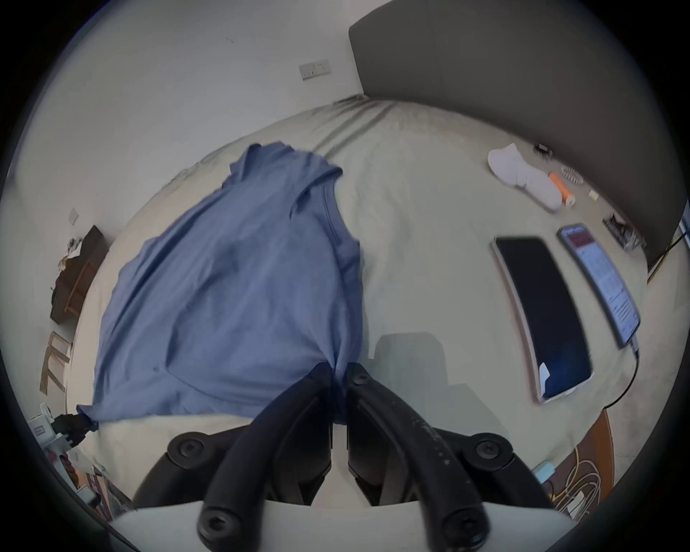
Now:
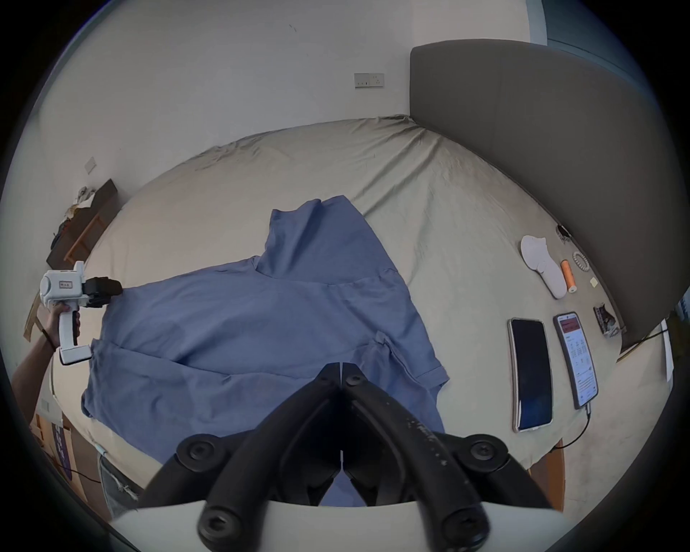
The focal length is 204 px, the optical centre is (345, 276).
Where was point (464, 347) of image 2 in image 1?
[428, 285]
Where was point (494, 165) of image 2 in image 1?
[452, 110]
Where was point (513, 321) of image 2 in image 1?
[499, 241]
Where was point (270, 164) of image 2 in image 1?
[225, 167]
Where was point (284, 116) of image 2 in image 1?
[241, 125]
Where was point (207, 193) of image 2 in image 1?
[171, 210]
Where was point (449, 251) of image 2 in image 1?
[396, 184]
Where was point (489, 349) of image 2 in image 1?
[470, 282]
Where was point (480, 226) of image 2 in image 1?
[436, 156]
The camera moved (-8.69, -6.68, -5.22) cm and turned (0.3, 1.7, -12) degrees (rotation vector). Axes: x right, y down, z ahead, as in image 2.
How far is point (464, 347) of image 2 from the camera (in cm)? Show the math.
Same point in image 1: (428, 285)
Lens distortion: too large to triangulate
Estimated depth ~ 21.7 cm
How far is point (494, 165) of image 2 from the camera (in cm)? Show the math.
Same point in image 1: (452, 110)
Lens distortion: too large to triangulate
Estimated depth ~ 53.4 cm
